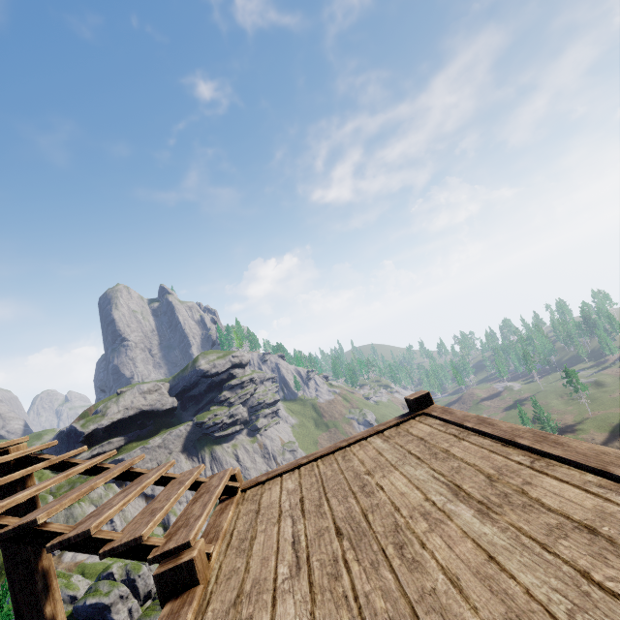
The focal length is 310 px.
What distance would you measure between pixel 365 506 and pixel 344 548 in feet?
1.64

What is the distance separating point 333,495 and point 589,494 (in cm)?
199

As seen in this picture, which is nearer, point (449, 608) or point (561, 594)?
point (561, 594)

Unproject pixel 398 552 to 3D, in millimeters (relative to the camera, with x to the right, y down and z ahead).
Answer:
(551, 1509, 1928)

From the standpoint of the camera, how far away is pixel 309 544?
2.37 metres

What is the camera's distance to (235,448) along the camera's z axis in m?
78.6

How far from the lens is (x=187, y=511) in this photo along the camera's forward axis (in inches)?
121

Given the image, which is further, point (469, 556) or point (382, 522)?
point (382, 522)

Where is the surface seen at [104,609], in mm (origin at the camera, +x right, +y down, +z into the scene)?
(-21312, 31041, 32094)

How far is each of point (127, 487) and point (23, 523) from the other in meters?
1.12

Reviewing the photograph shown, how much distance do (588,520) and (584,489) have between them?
1.05 feet

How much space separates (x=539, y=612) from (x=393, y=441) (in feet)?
8.60

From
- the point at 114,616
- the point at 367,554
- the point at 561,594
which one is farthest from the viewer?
the point at 114,616

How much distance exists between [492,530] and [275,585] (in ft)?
4.72

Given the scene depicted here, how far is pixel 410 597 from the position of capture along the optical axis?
1.59 m

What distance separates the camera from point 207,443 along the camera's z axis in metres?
76.2

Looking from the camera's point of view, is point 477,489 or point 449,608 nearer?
point 449,608

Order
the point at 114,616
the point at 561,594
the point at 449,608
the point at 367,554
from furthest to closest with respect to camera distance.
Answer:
the point at 114,616, the point at 367,554, the point at 449,608, the point at 561,594

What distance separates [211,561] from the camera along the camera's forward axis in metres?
2.59

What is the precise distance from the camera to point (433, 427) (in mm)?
3824

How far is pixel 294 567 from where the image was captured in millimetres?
2174

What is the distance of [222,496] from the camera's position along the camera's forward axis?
13.4ft

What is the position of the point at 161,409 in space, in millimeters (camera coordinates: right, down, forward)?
(-35767, 23883, 74562)
